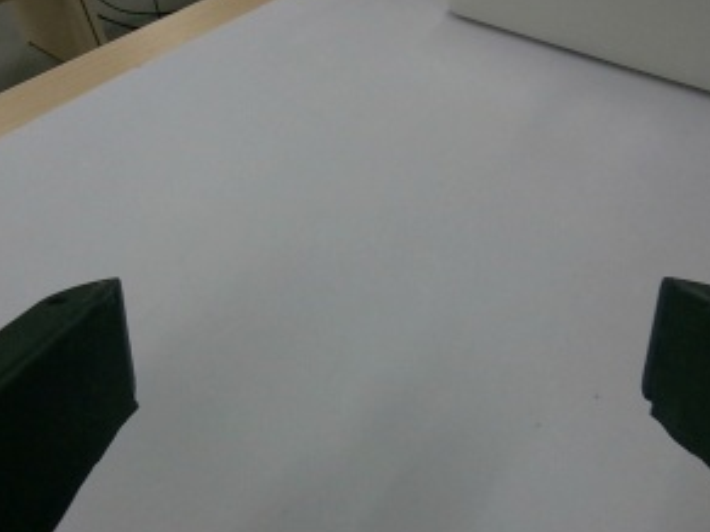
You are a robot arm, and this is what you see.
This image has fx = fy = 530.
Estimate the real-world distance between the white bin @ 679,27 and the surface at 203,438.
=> I get 33.5 cm.
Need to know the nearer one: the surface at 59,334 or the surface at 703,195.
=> That's the surface at 59,334.
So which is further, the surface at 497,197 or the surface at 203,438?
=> The more distant is the surface at 497,197.
